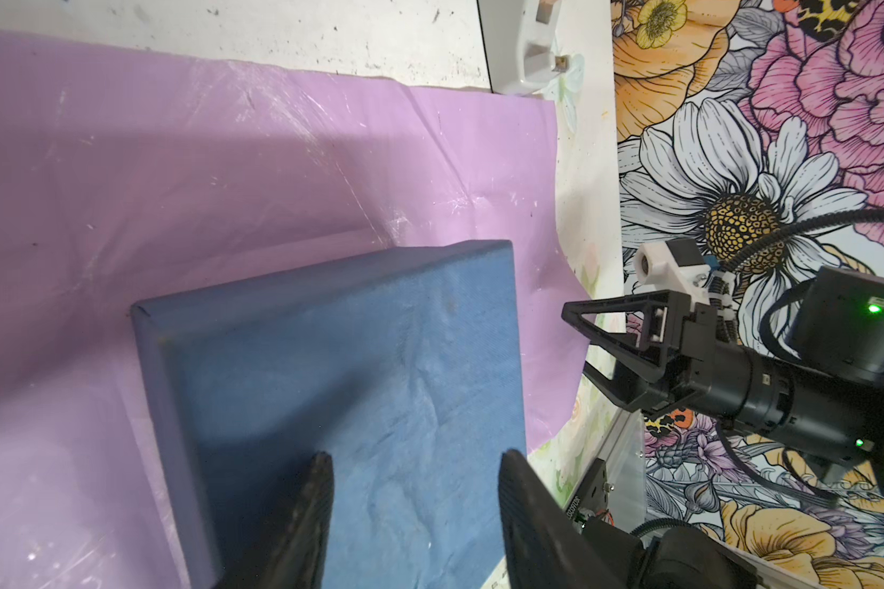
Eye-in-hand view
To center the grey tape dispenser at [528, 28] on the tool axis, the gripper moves 3 in right and 5 in up.
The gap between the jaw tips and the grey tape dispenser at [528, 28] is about 11 in.
